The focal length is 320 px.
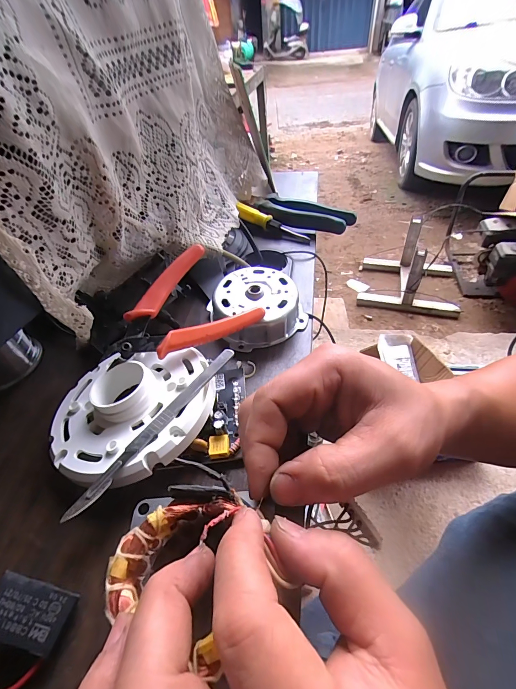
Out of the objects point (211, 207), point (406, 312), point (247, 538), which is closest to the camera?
point (247, 538)

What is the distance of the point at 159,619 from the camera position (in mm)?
100

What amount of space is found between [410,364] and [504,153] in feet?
5.873

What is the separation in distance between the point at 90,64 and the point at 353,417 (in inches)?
10.77

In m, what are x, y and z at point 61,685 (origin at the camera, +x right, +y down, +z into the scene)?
(-0.087, 0.151, 0.143)

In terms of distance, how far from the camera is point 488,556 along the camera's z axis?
260mm

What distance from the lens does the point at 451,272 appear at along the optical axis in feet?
5.750

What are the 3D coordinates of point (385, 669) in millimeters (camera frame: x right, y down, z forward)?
(41, 104, 104)

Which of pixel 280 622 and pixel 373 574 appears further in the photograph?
pixel 373 574

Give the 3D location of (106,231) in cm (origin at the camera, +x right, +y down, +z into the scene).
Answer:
(-12.4, -9.2, 26.3)

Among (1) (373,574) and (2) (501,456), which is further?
(2) (501,456)

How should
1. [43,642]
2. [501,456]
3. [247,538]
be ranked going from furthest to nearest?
[501,456]
[43,642]
[247,538]

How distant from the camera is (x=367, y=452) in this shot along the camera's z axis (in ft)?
0.465

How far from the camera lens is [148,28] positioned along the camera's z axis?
0.269 meters

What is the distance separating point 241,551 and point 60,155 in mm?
242

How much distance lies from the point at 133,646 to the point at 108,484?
3.87 inches

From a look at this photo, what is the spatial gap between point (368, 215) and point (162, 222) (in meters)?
2.497

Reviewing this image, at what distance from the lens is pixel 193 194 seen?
1.076 feet

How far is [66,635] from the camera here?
0.507 ft

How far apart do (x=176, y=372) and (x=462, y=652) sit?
27.0cm

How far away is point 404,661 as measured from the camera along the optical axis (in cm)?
10.5

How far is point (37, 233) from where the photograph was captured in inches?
8.02

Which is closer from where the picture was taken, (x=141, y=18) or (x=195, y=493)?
(x=195, y=493)
